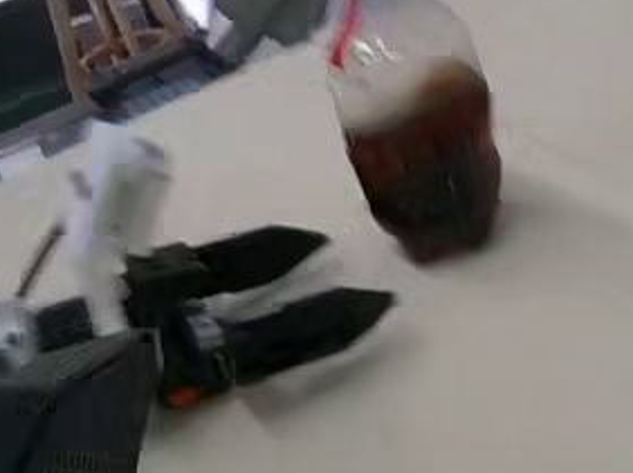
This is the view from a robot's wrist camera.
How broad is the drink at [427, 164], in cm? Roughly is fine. I'd estimate 6 centimetres.
